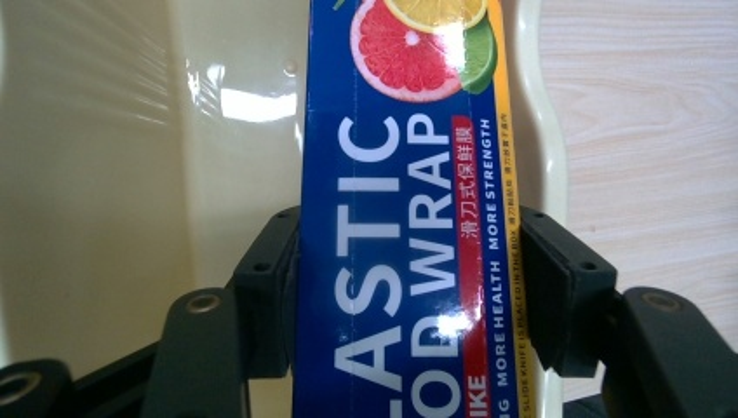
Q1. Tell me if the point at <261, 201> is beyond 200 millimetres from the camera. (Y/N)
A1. Y

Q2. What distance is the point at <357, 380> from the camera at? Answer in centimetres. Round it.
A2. 8 centimetres

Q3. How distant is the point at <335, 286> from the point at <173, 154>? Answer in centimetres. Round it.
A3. 18 centimetres

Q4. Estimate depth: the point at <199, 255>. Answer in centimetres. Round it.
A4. 25 centimetres

